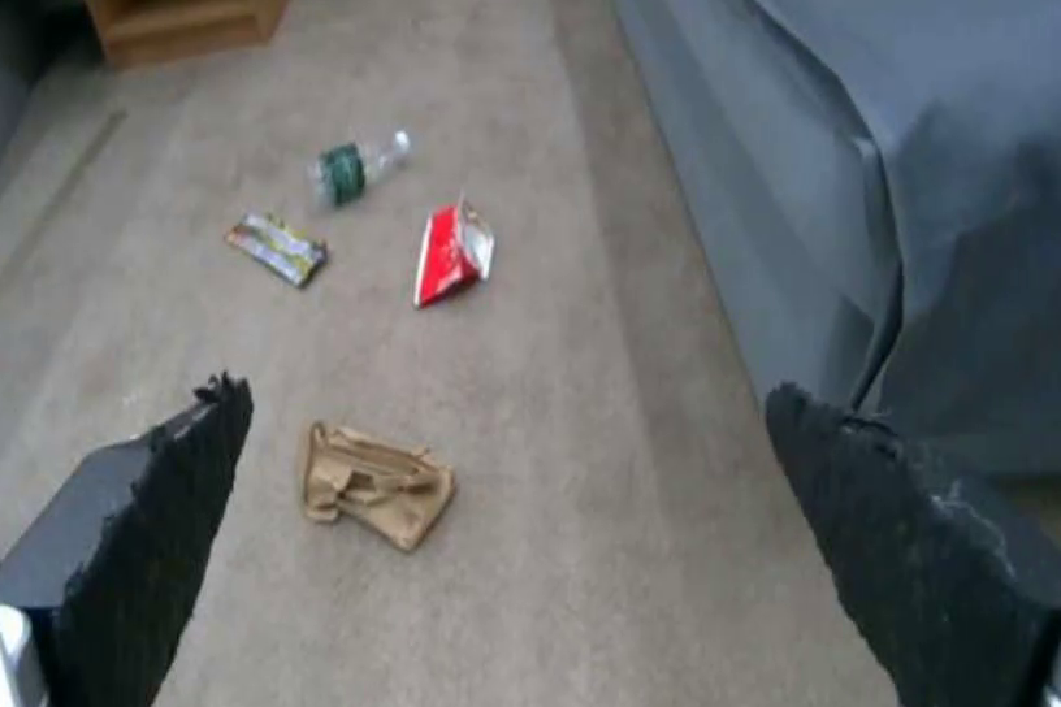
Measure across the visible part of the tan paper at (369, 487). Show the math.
Actual span ≈ 15.1 cm
Opposite edges: (303, 469), (445, 508)
Span in pixels = √((445 - 303)² + (508 - 469)²) = 147 px
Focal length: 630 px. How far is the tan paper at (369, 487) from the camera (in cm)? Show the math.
Distance = focal length × actual span / span in pixels = 630 × 15.1 / 147 = 64.7 cm
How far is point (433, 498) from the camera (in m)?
0.63
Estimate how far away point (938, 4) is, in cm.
44.5
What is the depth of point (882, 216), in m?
0.40
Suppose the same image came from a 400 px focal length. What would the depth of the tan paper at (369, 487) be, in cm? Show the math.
Distance = focal length × actual span / span in pixels = 400 × 15.1 / 147 = 41.1 cm
